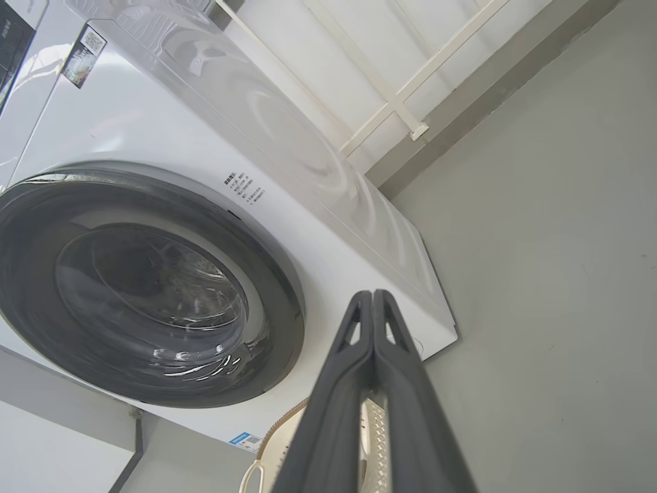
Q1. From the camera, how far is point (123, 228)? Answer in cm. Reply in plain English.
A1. Point (123, 228) is at a depth of 47 cm.

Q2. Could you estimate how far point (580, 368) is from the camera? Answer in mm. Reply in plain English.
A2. From the lens, point (580, 368) is about 413 mm away.

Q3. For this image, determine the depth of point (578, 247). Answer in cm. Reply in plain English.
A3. Point (578, 247) has a depth from the camera of 52 cm.

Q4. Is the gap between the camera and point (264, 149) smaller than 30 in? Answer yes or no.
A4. Yes.

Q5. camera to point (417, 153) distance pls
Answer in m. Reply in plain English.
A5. Along the camera's viewing axis, point (417, 153) is 1.12 m out.

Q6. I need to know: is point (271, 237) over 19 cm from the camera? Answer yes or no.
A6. Yes.

